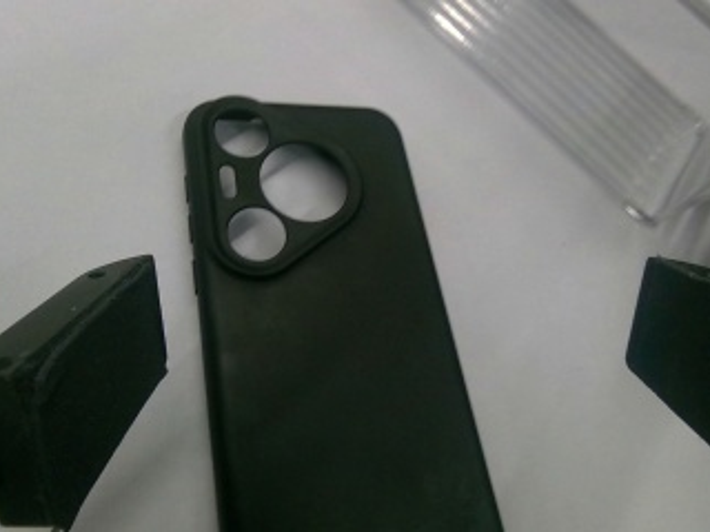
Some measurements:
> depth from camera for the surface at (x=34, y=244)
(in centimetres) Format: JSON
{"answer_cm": 13.4}
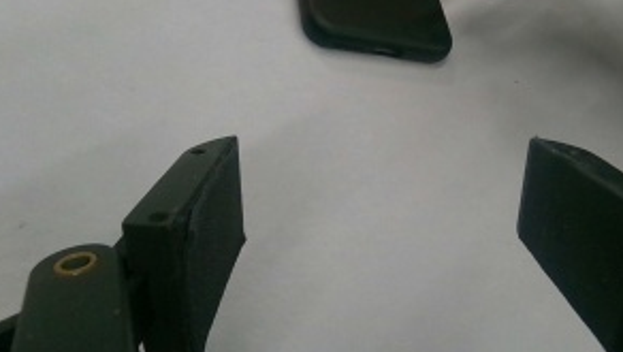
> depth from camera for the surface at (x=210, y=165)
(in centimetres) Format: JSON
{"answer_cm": 8.9}
